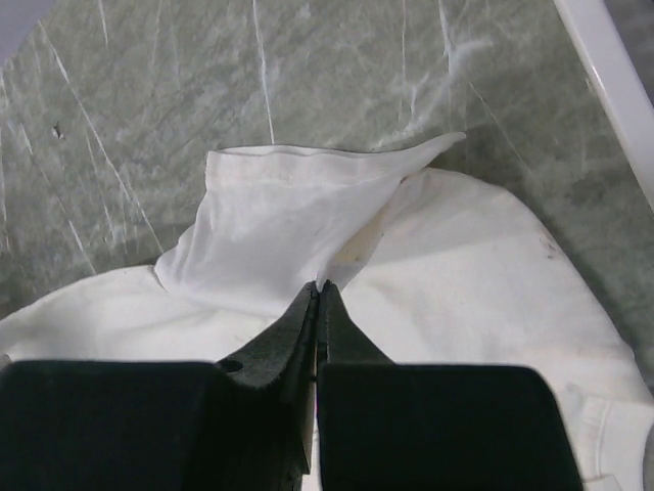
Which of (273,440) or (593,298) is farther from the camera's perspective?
(593,298)

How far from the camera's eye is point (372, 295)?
10.14 inches

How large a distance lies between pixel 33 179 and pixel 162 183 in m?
0.20

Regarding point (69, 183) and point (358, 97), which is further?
point (69, 183)

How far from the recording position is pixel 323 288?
0.451 ft

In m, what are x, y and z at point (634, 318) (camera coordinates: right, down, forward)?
(0.146, 0.037, 0.194)

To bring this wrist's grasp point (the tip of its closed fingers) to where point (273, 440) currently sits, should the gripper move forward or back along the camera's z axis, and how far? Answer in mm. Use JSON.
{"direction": "back", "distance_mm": 92}

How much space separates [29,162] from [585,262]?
494mm

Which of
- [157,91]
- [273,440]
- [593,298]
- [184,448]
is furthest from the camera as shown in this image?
[157,91]

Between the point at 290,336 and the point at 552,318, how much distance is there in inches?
6.79

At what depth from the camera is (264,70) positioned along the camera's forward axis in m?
0.26

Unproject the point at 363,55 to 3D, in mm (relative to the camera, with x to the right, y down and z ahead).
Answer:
(16, -106, 227)

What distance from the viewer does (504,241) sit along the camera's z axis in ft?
0.70

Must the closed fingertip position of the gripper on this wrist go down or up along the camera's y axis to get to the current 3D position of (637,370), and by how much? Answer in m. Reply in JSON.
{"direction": "down", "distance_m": 0.045}

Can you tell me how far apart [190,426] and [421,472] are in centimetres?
1.8

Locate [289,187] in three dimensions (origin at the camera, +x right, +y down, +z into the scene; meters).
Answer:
(-0.029, -0.036, 0.260)

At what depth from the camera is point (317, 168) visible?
24.9 centimetres

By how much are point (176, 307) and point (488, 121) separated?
0.910 ft

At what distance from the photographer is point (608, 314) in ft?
0.65

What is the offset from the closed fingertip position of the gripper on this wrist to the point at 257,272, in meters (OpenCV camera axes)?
(-0.048, 0.001, 0.127)

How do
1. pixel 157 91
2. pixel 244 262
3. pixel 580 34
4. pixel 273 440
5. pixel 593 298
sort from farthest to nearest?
pixel 157 91 → pixel 244 262 → pixel 593 298 → pixel 580 34 → pixel 273 440

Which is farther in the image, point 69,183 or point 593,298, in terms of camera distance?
point 69,183

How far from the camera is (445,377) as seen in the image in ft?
0.11

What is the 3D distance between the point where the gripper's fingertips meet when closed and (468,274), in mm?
111

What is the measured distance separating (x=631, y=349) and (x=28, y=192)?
533 millimetres

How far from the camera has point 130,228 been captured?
0.36 m

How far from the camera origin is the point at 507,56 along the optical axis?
7.65 inches
